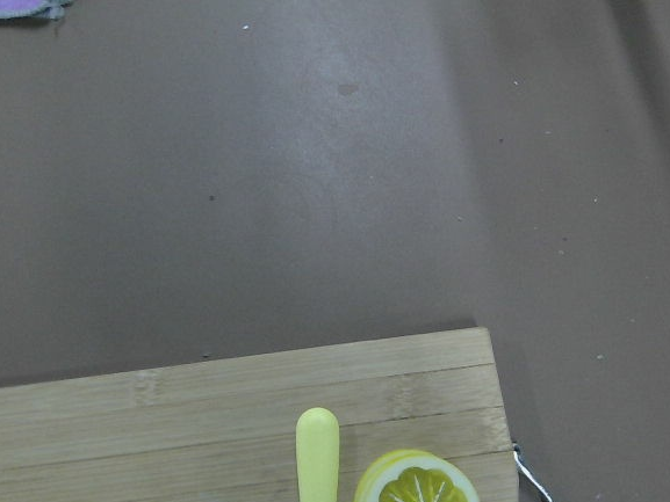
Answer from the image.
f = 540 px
Which is further into the scene, the surface at column 265, row 144 or the surface at column 122, row 376?
A. the surface at column 122, row 376
B. the surface at column 265, row 144
B
What distance is there between the surface at column 196, row 377 and the surface at column 265, row 144?
A. 30.5 cm
B. 14.9 cm
B
Depth of the surface at column 664, row 190 from the viewer?
A. 33.6 cm
B. 67.4 cm
A
Range to the surface at column 246, row 467?
A. 17.1 cm
B. 27.2 cm
B
Tell me: the surface at column 599, row 124 or the surface at column 196, row 377, which is nearer the camera?
A. the surface at column 196, row 377
B. the surface at column 599, row 124
A
So how far away from us is the surface at column 95, row 107 in this picture?
A. 16.3 cm
B. 23.7 cm
C. 34.3 cm
C
How far apart are the surface at column 664, row 190 and the surface at column 246, row 467 in real space, point to point?
A. 49.3 cm
B. 29.8 cm
B
